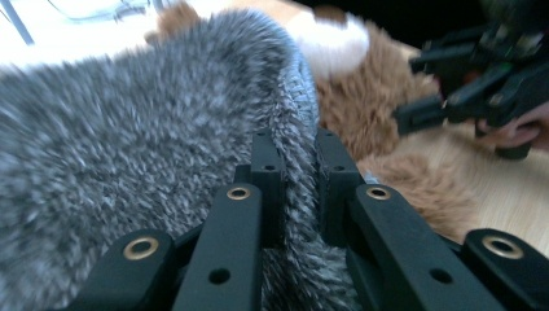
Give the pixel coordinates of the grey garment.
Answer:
(130, 130)

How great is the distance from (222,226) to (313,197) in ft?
0.118

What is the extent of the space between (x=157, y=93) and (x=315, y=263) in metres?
0.146

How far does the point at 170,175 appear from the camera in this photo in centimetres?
15.6

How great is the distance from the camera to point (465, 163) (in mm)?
267

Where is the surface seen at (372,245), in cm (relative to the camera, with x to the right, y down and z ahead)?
(2.3, 2.1, 6.5)

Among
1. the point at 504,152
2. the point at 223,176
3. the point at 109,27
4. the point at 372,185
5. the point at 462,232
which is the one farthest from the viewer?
the point at 109,27

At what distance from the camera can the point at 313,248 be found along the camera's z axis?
3.31 inches

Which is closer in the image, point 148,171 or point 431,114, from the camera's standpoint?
point 148,171

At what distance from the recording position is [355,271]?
0.073 meters

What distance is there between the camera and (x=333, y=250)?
85mm

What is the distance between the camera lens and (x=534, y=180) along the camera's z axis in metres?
0.256

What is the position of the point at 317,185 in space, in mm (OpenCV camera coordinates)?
(14, 10, 92)

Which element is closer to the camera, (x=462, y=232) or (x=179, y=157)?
(x=179, y=157)

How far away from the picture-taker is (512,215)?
23.0cm

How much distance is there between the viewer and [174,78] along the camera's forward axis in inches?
7.05

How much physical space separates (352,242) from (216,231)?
0.039 meters

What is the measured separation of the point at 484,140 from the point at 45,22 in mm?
2186
